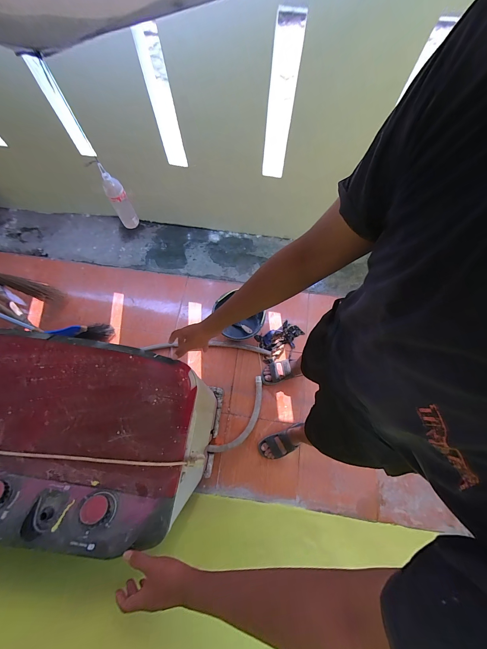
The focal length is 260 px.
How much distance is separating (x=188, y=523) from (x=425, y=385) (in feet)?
3.514

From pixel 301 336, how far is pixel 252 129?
3.435 feet

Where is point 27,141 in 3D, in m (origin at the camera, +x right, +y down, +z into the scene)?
(-1.084, -0.920, 1.323)

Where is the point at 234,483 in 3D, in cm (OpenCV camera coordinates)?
(-4.2, 76.4, 125.7)

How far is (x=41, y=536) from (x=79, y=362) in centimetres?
34.8

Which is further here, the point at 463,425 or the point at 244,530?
the point at 244,530

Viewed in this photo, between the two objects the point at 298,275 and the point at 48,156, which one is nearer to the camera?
the point at 298,275

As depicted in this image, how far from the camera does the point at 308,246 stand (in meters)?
0.432

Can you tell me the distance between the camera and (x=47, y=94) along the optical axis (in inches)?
40.95

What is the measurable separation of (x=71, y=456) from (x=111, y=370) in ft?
0.652

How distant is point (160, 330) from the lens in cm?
158.4

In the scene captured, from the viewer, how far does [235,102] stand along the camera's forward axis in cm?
104.1

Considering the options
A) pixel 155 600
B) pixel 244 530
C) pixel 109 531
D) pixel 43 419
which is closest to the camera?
pixel 155 600

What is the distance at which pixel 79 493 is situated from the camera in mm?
561

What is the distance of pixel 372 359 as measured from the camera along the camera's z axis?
1.040 ft

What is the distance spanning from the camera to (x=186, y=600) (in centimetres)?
40.4

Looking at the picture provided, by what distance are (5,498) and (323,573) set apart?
2.036 ft

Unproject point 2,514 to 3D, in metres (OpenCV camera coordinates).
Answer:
(-0.476, 0.376, 0.519)

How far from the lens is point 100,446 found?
1.944ft

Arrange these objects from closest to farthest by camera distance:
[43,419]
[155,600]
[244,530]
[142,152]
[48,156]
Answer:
[155,600], [43,419], [244,530], [142,152], [48,156]

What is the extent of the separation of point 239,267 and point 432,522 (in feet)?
5.288

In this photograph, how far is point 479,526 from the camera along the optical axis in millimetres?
209

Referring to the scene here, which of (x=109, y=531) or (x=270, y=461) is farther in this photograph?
(x=270, y=461)
